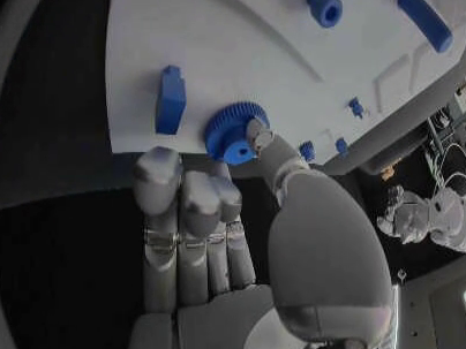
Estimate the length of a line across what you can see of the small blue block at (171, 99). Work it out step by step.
True size ≈ 3.0 cm
Opposite edges: (167, 134), (175, 67)
Apparent size = sqrt((175 - 167)^2 + (134 - 67)^2) = 67 px
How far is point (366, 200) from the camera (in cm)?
235.3
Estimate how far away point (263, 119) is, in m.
0.122
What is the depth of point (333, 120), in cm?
18.5
